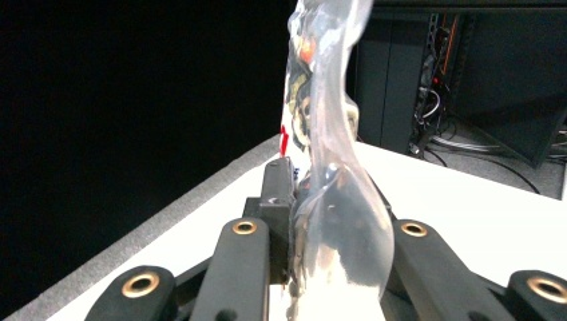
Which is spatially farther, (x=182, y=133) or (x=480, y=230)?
(x=182, y=133)

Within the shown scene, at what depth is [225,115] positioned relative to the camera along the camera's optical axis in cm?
103.5

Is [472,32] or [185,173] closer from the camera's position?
[185,173]

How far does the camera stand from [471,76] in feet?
4.735

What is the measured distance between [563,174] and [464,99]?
0.536 m

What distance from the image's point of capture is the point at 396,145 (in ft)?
4.288

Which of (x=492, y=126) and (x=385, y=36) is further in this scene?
(x=492, y=126)

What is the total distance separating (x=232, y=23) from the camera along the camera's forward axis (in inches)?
37.41

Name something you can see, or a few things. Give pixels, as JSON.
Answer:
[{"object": "crinkled packet", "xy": [328, 134]}]

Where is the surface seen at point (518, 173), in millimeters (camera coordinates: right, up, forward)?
(1093, -60, 1340)

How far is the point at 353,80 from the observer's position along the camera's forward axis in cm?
125.9

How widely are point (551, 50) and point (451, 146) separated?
0.573 metres

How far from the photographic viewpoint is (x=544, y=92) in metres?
1.154

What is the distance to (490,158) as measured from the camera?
1454mm

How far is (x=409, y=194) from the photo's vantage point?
1.111 feet

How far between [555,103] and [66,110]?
1.630m

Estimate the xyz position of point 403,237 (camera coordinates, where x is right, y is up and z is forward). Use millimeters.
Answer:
(28, -18, 68)

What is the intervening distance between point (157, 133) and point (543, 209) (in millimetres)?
849
